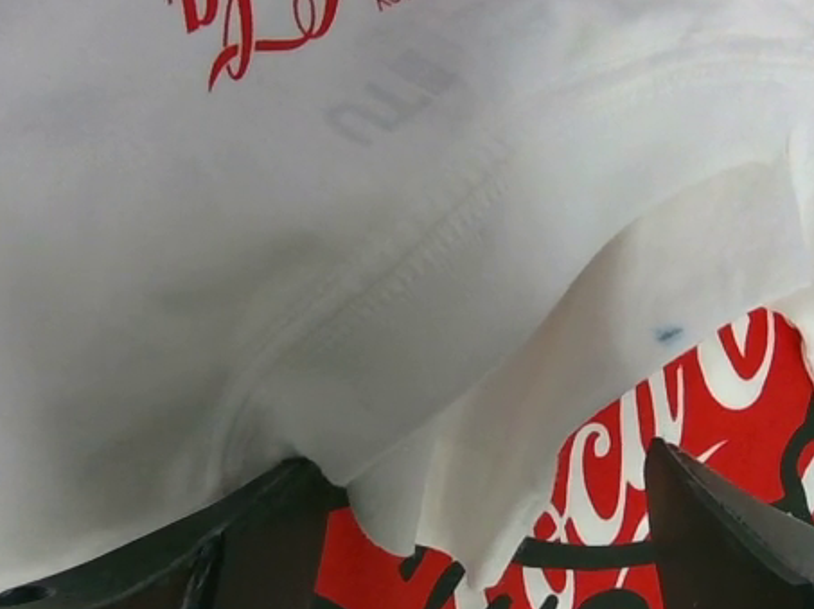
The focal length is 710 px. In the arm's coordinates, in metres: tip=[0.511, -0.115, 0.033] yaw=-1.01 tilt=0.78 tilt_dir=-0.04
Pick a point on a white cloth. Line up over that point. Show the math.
White cloth: at (469, 180)
Going straight down, the gripper lands at: (444, 439)
Error right in the image ≈ 0.003 m
Error up in the image ≈ 0.058 m
Image right, in the arm's axes = (cos(yaw), sin(yaw)) = (cos(-1.01), sin(-1.01)) = (0.532, -0.847)
Image up, in the arm's axes = (-sin(yaw), cos(yaw)) = (0.847, 0.532)
Move = error right · image right + error up · image up = 0.003 · (0.532, -0.847) + 0.058 · (0.847, 0.532) = (0.051, 0.028) m
New position = tip + move = (0.511, -0.115) + (0.051, 0.028) = (0.562, -0.087) m
Length of the move = √(0.051² + 0.028²) = 0.058 m
Already lined up (within 0.02 m)? 0.058 ≥ 0.02, so no
